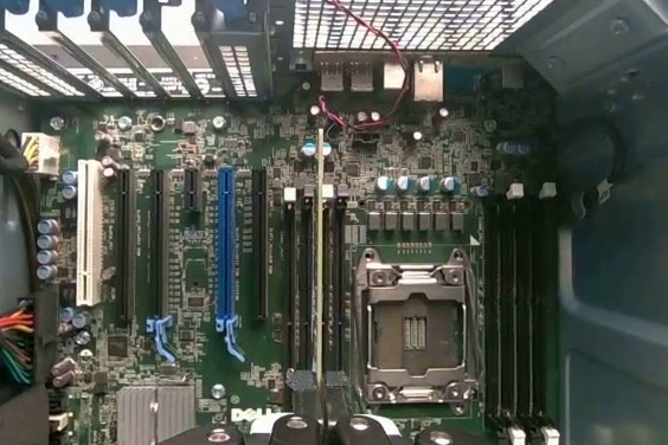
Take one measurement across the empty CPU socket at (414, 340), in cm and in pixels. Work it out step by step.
Physical size ≈ 8.4 cm
Edge pixels: (411, 264), (418, 403)
Apparent size = √((418 − 411)² + (403 − 264)²) = 139 px
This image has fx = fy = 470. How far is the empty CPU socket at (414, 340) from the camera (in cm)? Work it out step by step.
Depth = focal length × physical size / apparent size = 470 × 8.4 / 139 = 28.4 cm
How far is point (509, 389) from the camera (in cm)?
28.6
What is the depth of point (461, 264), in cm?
29.0
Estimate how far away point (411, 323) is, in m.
0.287
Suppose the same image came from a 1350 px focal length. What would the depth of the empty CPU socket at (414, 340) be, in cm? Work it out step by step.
Depth = focal length × physical size / apparent size = 1350 × 8.4 / 139 = 81.6 cm
